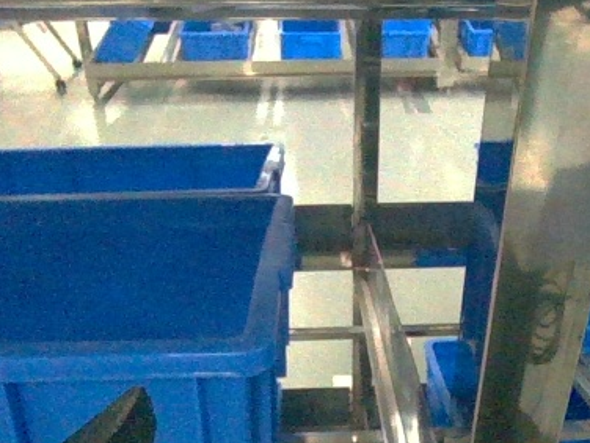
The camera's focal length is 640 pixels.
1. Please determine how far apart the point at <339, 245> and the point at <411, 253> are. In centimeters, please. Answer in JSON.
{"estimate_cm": 12}
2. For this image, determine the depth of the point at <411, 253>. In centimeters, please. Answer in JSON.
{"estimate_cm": 100}
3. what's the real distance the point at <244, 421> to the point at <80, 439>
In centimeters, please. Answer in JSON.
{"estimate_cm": 28}
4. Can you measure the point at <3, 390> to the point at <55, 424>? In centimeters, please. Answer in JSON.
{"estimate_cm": 3}
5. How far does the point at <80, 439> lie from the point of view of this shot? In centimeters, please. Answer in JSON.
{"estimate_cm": 9}
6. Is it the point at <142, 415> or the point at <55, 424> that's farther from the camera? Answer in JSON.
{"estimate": "point at <55, 424>"}
